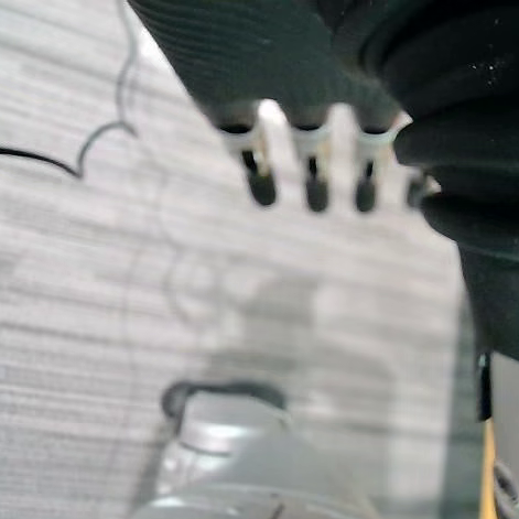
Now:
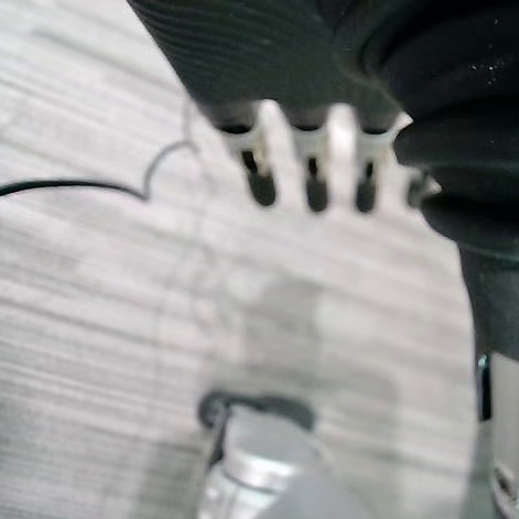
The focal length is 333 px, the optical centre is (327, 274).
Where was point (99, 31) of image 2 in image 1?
[14, 21]
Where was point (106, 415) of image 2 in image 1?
[64, 420]
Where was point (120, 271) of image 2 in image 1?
[62, 271]
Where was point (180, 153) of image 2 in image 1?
[113, 141]
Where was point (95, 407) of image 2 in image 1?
[51, 412]
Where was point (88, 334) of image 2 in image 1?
[35, 339]
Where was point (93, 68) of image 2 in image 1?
[10, 60]
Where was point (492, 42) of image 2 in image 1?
on the gripper
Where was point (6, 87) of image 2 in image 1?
out of view
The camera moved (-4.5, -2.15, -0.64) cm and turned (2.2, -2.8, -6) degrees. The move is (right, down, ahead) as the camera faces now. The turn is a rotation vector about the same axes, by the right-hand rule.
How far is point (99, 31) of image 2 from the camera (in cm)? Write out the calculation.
Match in image 1: (14, 21)
Lens distortion: too large to triangulate
Depth by eye ≈ 59.4 cm
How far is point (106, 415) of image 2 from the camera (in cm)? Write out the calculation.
Match in image 1: (64, 420)
Lens distortion: small
Without the rotation = (64, 420) rotated by (-2.2, 2.8, 6) degrees = (72, 403)
Parallax in x = 72 - 106 = -34 px
Pixels from centre = 72 - 327 = -255 px
Depth = (focal length * move right - pixels from centre * move ahead) / parallax = (333 * (-4.5) - (-255) * (-0.64)) / (-34) = (-1498.5 - 163.2) / (-34) = -1661.7 / (-34) = 48.9 cm
